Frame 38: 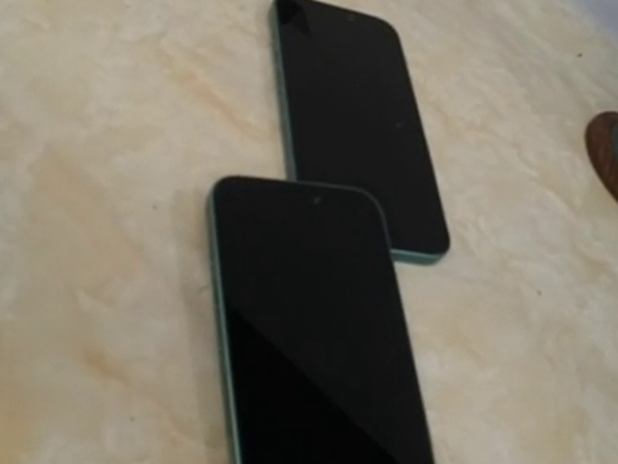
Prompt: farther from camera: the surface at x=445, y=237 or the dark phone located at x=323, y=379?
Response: the surface at x=445, y=237

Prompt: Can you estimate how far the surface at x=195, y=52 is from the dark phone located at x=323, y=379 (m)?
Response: 0.163 m

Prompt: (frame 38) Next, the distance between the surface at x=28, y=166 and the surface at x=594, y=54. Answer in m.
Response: 0.399 m

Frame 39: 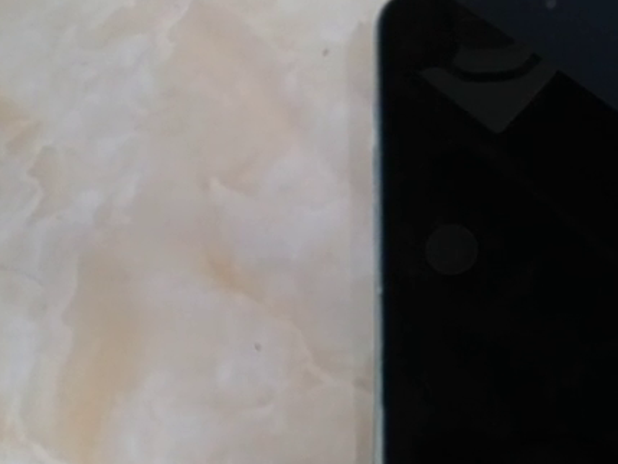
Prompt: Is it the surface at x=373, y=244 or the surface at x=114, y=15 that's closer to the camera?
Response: the surface at x=373, y=244

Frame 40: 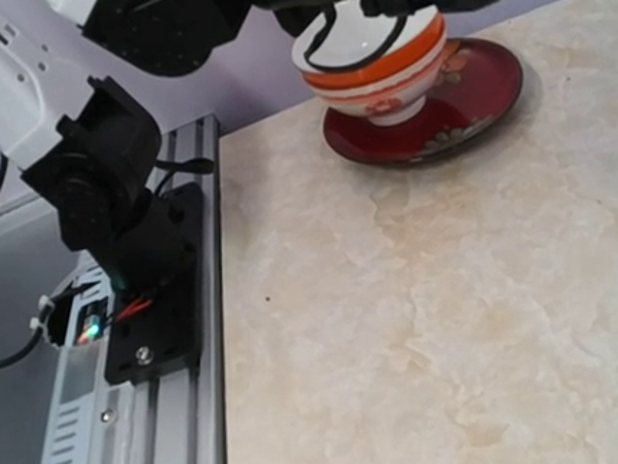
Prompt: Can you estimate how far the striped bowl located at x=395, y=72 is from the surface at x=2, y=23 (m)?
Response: 0.259 m

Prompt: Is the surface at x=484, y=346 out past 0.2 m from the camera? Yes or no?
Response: yes

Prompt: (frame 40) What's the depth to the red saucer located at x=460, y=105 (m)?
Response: 0.554 m

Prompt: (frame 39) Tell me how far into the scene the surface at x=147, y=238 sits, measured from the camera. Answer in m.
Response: 0.183 m

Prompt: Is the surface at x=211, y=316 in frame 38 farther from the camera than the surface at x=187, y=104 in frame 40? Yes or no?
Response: no

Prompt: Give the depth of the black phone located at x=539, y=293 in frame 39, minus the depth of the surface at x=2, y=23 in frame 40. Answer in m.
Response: -0.265 m

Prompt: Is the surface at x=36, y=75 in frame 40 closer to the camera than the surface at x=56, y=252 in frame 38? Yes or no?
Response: no

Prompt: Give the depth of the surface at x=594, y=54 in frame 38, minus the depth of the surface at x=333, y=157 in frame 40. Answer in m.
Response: -0.085 m

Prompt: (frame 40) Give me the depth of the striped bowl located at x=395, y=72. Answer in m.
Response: 0.500 m

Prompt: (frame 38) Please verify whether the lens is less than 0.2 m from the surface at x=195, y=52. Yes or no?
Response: no

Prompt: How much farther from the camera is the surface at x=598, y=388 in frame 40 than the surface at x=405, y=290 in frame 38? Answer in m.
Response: 0.054 m

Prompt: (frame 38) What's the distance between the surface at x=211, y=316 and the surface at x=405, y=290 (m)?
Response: 0.085 m

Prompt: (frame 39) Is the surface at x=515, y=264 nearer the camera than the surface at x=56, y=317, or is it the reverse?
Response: the surface at x=515, y=264

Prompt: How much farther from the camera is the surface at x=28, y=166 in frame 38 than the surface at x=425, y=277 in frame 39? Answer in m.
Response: 0.100 m

